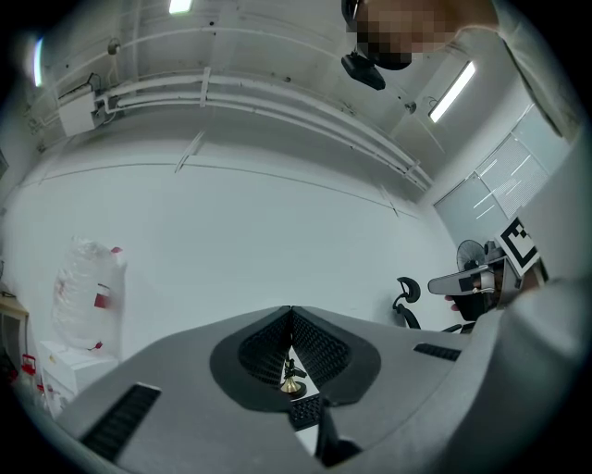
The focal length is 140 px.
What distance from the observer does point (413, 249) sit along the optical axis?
144.2cm

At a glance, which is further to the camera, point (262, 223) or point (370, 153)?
point (370, 153)

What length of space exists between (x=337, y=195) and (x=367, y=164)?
67.66 inches

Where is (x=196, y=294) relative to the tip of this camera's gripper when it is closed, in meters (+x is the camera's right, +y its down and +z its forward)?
(-0.473, 0.222, 0.436)

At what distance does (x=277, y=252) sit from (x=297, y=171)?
89.2cm

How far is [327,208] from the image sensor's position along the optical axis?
1174 millimetres

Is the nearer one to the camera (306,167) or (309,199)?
(309,199)

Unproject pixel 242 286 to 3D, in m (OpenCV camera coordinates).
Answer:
(-0.263, 0.250, 0.647)

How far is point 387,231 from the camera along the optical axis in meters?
1.371

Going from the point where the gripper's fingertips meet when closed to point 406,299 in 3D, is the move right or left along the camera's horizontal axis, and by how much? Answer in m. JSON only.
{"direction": "right", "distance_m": 0.735}

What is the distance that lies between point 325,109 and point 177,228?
65.76 inches

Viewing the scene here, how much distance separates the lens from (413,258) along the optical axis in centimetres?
134.0

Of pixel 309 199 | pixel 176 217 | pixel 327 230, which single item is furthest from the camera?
pixel 309 199

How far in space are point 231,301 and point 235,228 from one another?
41.2cm

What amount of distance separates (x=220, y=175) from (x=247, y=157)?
44.6 centimetres

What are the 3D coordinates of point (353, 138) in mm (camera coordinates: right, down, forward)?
(710, -1197, 1425)

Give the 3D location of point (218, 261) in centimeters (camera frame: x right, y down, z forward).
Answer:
(-39.8, 13.1, 66.2)

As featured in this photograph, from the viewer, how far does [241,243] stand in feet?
2.480

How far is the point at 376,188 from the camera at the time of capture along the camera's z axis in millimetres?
1935

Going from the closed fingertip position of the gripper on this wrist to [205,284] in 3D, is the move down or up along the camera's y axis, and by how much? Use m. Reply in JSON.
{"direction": "down", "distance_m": 0.181}

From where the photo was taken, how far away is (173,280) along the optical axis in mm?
532

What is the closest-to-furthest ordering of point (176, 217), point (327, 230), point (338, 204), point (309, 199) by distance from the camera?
point (176, 217), point (327, 230), point (309, 199), point (338, 204)

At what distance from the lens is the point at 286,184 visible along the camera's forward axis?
45.07 inches

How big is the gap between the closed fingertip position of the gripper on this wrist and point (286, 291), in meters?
0.649

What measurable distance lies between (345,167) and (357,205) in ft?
2.882

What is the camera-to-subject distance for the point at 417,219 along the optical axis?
6.657 feet

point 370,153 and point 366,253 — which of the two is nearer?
point 366,253
